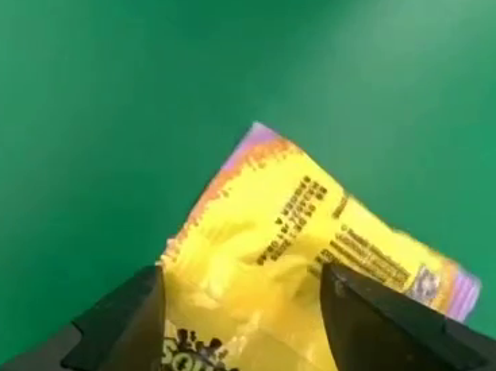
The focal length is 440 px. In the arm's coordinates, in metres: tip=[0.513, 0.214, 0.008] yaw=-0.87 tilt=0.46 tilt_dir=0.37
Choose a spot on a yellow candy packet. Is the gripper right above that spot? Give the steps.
Yellow candy packet: at (308, 310)
Spot straight below the gripper: (240, 289)
Offset right in the image ≈ 0.015 m
Offset up in the image ≈ -0.005 m
Image right, in the arm's axes = (cos(yaw), sin(yaw)) = (cos(-0.87), sin(-0.87)) = (0.645, -0.764)
Image up, in the arm's axes = (-sin(yaw), cos(yaw)) = (0.764, 0.645)
Move = offset right × image right + offset up × image up = 0.015 × (0.645, -0.764) + (-0.005) × (0.764, 0.645) = (0.006, -0.015) m
New position = tip + move = (0.513, 0.214) + (0.006, -0.015) = (0.519, 0.199) m
Distance to move = √(0.006² + (-0.015)²) = 0.016 m
Lined up (within 0.02 m)? 0.016 < 0.02, so yes
